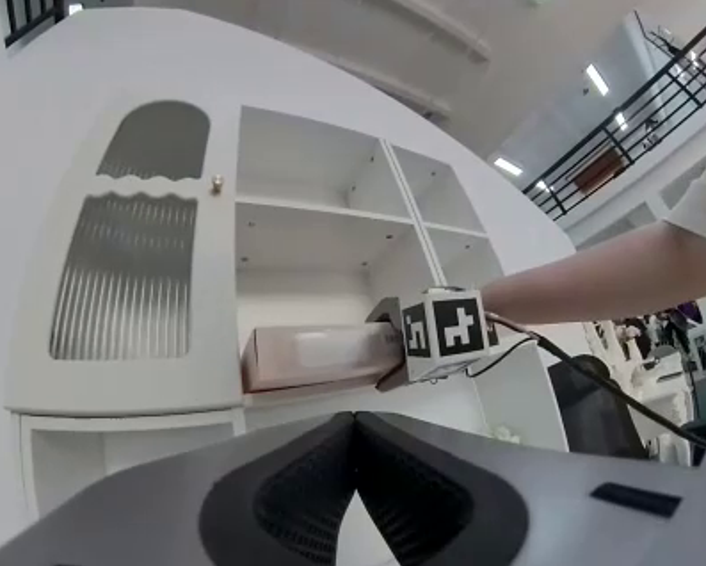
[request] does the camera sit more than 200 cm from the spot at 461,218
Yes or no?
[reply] No
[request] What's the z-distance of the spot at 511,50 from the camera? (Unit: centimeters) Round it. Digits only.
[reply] 320
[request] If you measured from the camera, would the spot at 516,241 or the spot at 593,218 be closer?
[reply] spot at 516,241
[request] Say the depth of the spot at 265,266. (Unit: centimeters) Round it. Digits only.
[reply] 59
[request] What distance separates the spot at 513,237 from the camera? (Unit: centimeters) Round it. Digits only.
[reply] 132
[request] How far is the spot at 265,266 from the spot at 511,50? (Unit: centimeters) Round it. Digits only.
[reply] 541
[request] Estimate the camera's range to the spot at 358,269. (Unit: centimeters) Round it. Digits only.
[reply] 71
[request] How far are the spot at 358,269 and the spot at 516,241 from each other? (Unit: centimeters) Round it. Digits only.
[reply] 109
